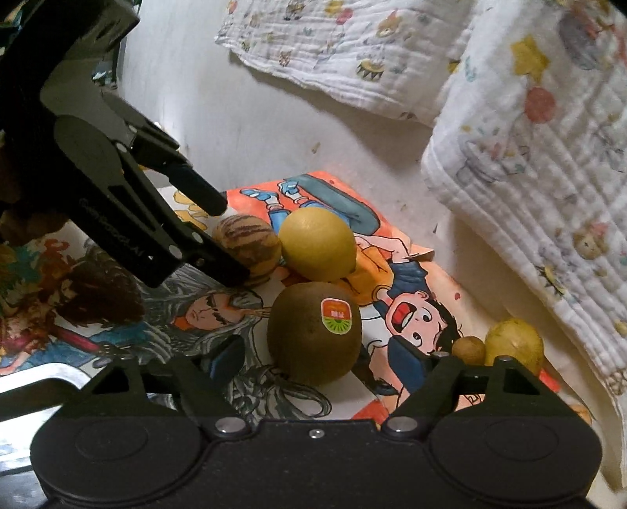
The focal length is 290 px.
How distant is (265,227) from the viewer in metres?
0.20

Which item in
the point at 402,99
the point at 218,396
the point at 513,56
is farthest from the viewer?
the point at 402,99

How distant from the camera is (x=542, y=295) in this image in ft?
0.57

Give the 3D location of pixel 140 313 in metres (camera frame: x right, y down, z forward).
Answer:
(-0.114, 0.029, 0.163)

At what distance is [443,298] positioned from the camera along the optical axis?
10.32 inches

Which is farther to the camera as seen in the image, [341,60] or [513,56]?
[341,60]

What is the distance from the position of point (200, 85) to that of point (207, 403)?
785 mm

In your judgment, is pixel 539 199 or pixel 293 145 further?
pixel 293 145

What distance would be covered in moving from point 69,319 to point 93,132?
0.395ft

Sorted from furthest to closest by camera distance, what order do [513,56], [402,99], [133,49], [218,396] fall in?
1. [133,49]
2. [402,99]
3. [513,56]
4. [218,396]

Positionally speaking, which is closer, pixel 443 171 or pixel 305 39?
pixel 443 171

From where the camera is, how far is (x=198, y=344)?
0.544 feet

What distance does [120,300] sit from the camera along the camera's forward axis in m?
0.16

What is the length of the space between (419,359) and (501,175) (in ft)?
0.44

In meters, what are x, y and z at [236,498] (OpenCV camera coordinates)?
(-0.013, 0.037, 0.035)

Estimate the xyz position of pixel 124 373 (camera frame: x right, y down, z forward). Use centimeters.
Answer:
(-5.9, 3.2, 7.1)

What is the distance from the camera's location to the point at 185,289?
189 millimetres

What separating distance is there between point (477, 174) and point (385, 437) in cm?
17.1

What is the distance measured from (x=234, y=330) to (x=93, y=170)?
12.8 cm

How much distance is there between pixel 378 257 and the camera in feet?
0.91

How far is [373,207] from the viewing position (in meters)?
0.33

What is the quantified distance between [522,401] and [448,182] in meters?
0.16

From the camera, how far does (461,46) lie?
17.4cm
